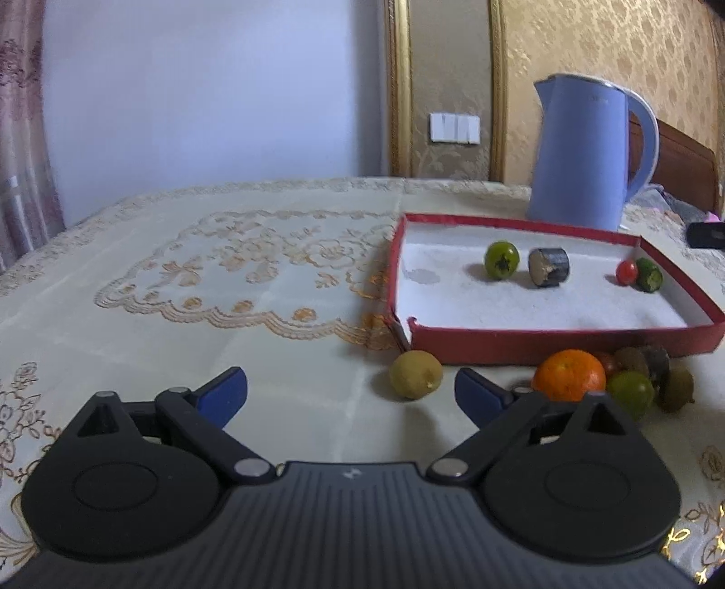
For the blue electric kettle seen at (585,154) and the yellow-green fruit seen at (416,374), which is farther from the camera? the blue electric kettle
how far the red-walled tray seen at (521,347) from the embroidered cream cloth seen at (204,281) roughly 0.276 meters
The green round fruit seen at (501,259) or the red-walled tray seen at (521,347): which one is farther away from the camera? the green round fruit
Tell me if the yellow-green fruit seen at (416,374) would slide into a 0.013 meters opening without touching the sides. no
